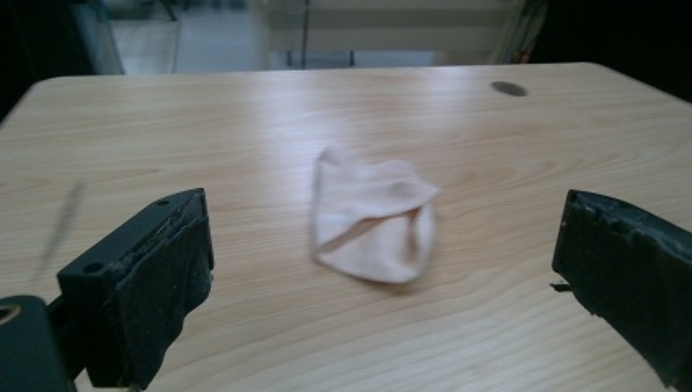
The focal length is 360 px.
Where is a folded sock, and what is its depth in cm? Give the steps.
Pixel: (371, 216)
Endpoints: (312, 206), (434, 230)
Apparent size = sqrt((434 - 312)^2 + (230 - 206)^2) = 124 px
Real size ≈ 8.3 cm
Depth = focal length * real size / apparent size = 360 * 8.3 / 124 = 24.1 cm
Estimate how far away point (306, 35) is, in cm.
140.5
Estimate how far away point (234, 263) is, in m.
0.209
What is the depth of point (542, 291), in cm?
21.6
